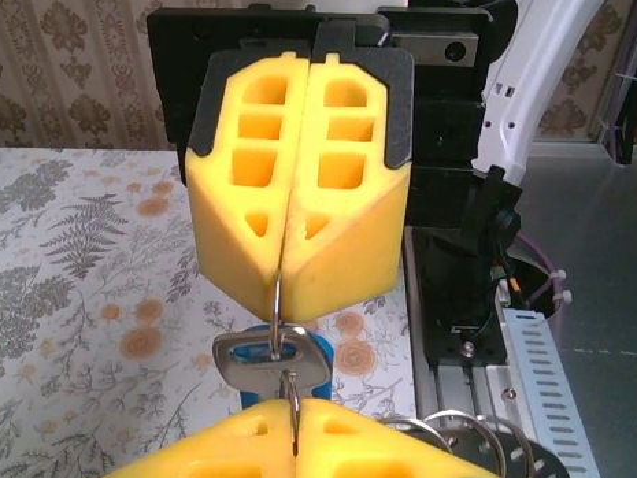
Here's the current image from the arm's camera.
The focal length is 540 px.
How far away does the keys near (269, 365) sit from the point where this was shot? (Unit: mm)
Depth: 114 millimetres.
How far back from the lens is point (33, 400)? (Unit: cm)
It's about 45.3 centimetres away.
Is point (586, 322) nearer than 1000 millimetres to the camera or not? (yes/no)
yes
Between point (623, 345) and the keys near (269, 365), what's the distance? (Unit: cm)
I get 49.3 centimetres.
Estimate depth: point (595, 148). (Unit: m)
Close to 0.757 metres.
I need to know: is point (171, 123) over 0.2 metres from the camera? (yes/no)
no
